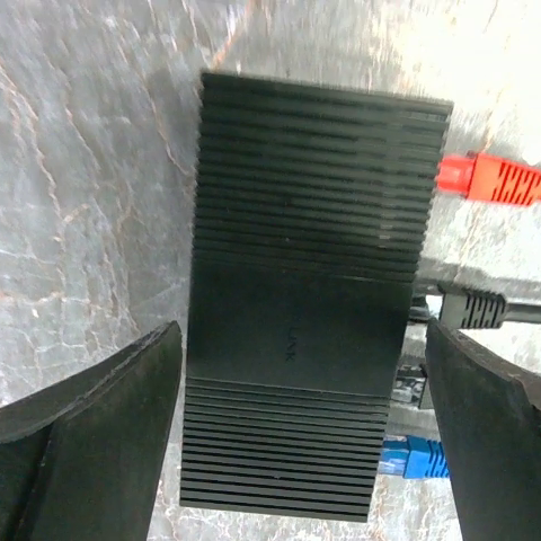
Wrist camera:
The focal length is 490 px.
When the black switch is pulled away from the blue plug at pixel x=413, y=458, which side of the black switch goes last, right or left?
right
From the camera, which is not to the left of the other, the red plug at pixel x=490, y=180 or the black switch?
the red plug
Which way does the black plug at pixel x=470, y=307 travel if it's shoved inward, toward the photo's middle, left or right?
left
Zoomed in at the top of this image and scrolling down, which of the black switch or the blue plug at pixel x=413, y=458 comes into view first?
the black switch
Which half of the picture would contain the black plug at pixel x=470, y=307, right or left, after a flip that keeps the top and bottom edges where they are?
left
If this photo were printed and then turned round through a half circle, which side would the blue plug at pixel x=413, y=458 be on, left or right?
left
